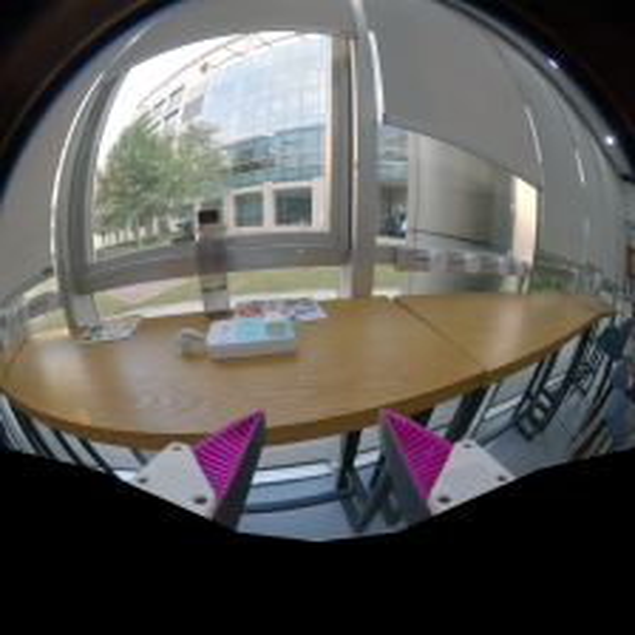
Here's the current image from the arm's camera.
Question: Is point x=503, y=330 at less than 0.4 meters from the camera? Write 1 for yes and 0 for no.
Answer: 0

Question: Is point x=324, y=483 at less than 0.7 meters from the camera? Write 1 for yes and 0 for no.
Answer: 0

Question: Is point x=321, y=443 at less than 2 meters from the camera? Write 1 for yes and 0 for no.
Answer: 1

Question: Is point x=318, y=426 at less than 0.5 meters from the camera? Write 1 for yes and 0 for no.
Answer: 1

